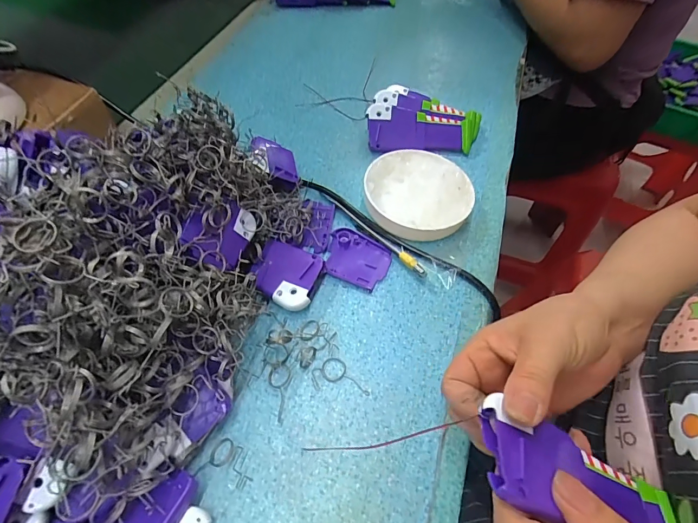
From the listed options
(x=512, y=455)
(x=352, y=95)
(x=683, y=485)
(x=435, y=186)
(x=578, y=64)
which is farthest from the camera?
(x=578, y=64)

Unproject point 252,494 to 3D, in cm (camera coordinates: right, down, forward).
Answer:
(-6.3, 15.3, 24.8)

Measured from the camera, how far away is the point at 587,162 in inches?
30.60

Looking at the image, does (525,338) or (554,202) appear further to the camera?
(554,202)

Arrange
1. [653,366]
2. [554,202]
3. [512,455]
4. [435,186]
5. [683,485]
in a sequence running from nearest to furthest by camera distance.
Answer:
1. [512,455]
2. [683,485]
3. [653,366]
4. [435,186]
5. [554,202]

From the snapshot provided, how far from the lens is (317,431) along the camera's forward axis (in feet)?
0.89

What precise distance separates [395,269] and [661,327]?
0.20 meters

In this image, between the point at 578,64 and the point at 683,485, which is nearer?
the point at 683,485

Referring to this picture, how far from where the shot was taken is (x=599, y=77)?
0.62 m

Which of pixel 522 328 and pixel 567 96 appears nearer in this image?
pixel 522 328

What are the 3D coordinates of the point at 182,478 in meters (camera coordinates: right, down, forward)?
(-0.102, 0.133, 0.232)

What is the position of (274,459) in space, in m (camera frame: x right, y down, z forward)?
(-0.051, 0.136, 0.259)

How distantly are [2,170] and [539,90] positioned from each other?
0.75 meters

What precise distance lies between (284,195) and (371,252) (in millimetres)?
108

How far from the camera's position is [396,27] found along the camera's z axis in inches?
23.54

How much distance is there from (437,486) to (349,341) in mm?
118

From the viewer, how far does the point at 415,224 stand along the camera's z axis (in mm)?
340

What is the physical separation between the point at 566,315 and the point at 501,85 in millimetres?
421

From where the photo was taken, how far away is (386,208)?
0.36 m

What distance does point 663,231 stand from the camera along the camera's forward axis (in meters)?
0.33

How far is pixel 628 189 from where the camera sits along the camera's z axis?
1.51 m

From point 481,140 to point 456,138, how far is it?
4.1 cm

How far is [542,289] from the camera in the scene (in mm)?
890
